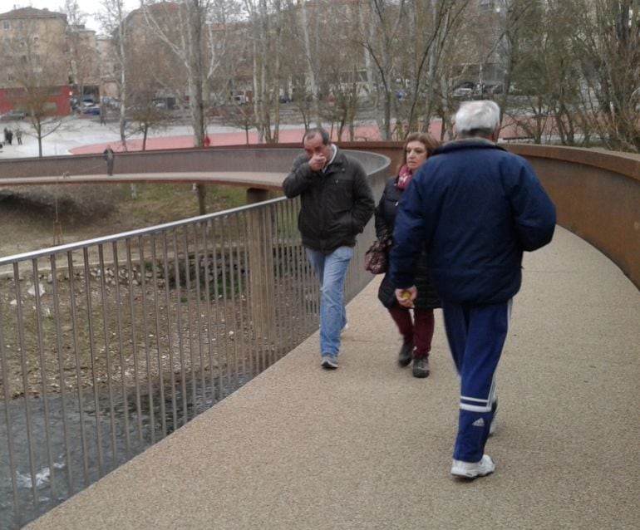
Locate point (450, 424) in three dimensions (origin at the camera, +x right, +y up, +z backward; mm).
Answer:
(758, -932, -5676)

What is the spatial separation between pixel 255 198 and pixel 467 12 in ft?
51.0

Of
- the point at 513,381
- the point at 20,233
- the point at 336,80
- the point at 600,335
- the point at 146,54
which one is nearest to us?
the point at 513,381

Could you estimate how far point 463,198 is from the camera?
449 centimetres

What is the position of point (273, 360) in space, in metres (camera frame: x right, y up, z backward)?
(-0.36, -0.75, -7.59)

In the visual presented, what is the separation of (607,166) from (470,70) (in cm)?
3413

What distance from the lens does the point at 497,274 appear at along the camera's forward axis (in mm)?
4500

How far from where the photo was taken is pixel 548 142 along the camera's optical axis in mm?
33750

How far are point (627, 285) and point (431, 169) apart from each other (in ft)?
20.9

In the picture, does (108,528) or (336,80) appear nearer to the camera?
(108,528)

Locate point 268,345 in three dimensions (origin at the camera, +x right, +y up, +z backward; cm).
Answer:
(-40, -62, -757)

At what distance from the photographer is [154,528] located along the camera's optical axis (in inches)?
169

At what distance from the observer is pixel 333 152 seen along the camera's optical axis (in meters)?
7.02

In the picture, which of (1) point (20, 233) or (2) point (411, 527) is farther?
(1) point (20, 233)

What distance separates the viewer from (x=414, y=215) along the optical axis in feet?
15.1

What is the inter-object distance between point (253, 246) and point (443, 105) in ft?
103

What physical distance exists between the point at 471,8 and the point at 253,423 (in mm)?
37883

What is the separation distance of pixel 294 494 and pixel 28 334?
1455 millimetres

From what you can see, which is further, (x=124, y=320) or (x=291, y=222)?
(x=291, y=222)

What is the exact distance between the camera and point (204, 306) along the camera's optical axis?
6336 millimetres

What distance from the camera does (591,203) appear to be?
44.7ft

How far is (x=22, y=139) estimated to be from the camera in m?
74.5

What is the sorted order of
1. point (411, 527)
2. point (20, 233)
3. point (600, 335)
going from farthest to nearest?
point (20, 233)
point (600, 335)
point (411, 527)
